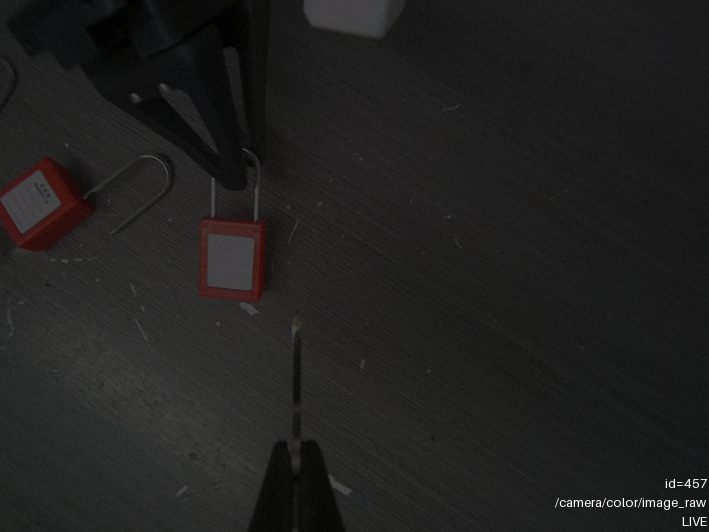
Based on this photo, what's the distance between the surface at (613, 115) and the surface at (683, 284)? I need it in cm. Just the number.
11.4
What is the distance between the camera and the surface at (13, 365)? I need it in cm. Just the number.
19.2
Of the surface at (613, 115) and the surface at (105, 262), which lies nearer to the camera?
surface at (105, 262)
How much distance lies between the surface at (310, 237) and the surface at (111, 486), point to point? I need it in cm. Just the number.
19.7
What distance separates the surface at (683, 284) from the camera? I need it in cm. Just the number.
26.4
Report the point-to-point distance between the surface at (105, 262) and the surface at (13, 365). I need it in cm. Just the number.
8.8
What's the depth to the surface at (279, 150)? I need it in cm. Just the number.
23.2
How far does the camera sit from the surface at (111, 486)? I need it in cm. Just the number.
19.6
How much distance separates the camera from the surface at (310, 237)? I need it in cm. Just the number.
22.9
